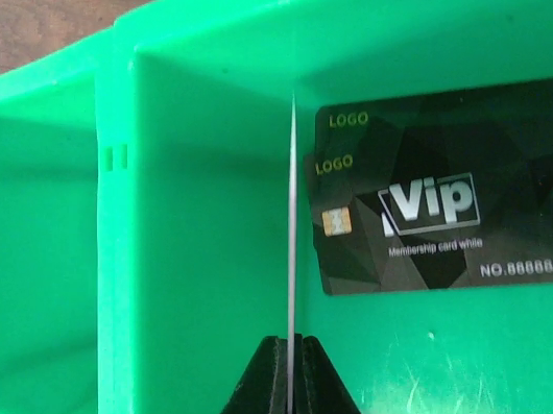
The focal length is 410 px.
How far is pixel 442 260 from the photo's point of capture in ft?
0.412

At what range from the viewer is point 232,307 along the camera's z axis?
12.1 centimetres

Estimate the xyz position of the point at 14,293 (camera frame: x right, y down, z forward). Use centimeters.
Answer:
(-12.0, 4.0, 18.6)

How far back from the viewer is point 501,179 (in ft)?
0.378

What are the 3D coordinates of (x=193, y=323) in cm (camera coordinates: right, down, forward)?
(-2.3, 3.2, 11.1)

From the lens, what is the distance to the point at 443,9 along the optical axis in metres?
0.077

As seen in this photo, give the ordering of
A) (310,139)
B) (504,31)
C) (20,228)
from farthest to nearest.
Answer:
1. (20,228)
2. (310,139)
3. (504,31)

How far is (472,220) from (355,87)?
53 millimetres

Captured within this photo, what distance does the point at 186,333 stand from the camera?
109 mm

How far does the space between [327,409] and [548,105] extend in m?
0.100

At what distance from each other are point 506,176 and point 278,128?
0.070 metres

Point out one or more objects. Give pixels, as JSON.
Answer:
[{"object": "thin card", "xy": [293, 223]}]

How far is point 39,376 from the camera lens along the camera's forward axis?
0.639 feet

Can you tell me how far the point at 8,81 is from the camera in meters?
0.152

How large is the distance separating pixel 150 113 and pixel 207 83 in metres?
0.019

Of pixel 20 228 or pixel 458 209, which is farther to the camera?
pixel 20 228

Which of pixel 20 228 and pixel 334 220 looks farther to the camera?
pixel 20 228

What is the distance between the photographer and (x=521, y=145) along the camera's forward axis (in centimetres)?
11.2
